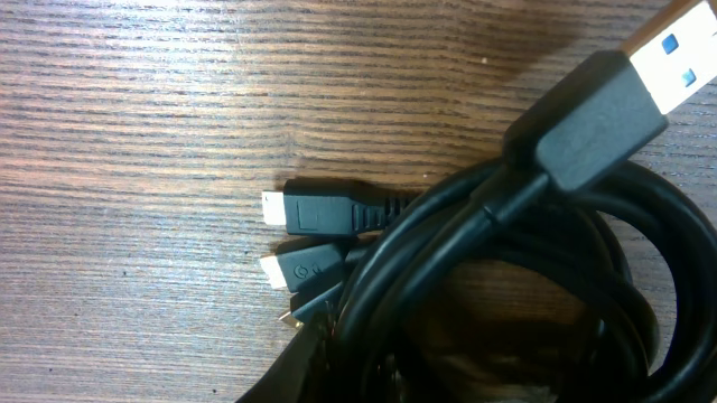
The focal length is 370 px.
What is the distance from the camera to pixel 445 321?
119 millimetres

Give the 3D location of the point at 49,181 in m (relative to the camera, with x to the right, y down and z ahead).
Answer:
(-0.093, -0.006, 0.108)

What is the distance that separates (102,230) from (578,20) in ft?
0.478

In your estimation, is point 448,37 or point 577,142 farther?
point 448,37

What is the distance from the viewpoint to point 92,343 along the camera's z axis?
0.436 ft

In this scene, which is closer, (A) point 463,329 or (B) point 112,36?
(B) point 112,36

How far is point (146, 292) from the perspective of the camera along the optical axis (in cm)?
12.2

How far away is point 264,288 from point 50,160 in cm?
7.3

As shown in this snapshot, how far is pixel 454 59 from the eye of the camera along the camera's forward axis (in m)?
0.090

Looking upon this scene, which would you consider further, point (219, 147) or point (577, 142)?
point (219, 147)

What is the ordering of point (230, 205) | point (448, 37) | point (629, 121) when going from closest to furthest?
point (629, 121), point (448, 37), point (230, 205)

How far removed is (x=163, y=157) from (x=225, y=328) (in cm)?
6.2

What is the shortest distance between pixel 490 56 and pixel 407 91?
0.022 metres

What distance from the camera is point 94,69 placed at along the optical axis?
3.76 inches

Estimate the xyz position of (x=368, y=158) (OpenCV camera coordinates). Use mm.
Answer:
(2, -12, 101)

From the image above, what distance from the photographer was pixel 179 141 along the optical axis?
0.334 feet

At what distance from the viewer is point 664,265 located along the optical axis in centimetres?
10.9

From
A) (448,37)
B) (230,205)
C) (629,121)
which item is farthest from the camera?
(230,205)

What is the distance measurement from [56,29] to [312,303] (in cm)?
9.8

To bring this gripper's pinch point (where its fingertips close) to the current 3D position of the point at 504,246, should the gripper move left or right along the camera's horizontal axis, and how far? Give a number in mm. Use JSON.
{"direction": "right", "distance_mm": 37}

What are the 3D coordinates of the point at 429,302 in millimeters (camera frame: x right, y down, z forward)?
(22, 32, 116)

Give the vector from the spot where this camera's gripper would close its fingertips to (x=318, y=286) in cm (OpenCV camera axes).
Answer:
(-1.1, -0.9, 1.2)

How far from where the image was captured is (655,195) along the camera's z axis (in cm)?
7.9

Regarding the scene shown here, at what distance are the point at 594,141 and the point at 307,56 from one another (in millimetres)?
67

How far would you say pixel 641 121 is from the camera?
62 mm

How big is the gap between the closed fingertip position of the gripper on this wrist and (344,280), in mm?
15

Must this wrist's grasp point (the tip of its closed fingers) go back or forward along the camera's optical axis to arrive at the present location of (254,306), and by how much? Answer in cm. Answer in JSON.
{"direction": "forward", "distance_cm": 2.7}
